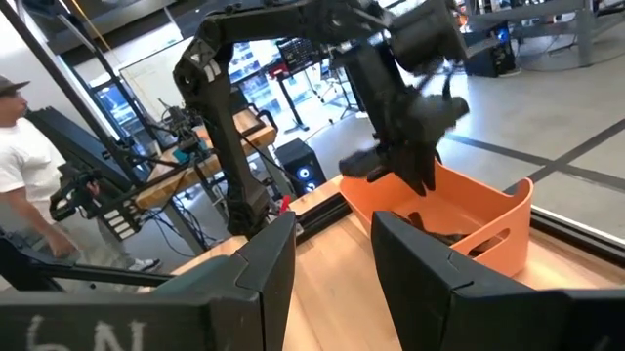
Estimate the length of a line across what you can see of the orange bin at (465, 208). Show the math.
True span ≈ 27.9 cm
Edge pixels: (343, 195), (528, 229)
Span in the image = √((528 − 343)² + (229 − 195)²) = 188 px
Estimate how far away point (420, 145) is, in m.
0.394
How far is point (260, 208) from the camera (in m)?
0.610
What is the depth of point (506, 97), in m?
2.715
